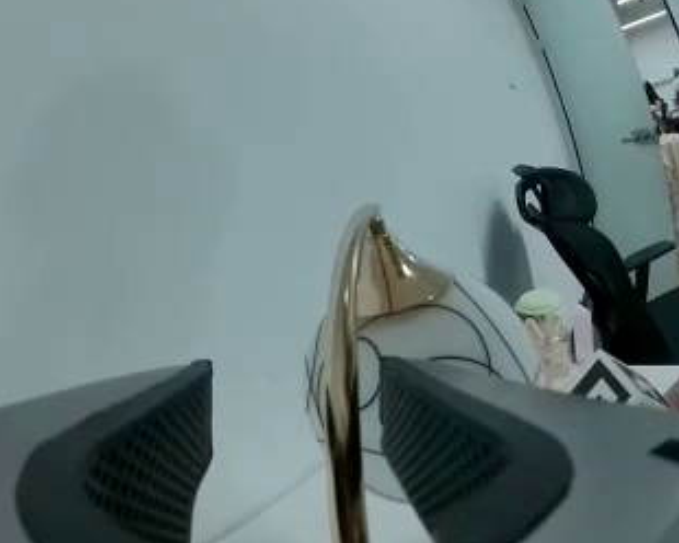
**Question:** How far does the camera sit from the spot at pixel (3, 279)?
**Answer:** 24.9 centimeters

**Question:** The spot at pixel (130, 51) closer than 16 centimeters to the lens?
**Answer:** no

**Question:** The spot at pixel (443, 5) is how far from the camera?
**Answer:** 96.8 centimeters

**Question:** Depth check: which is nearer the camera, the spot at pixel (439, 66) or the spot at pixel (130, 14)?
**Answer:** the spot at pixel (130, 14)

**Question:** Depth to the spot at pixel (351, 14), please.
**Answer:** 61.8 centimeters

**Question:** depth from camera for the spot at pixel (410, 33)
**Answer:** 78.2 centimeters

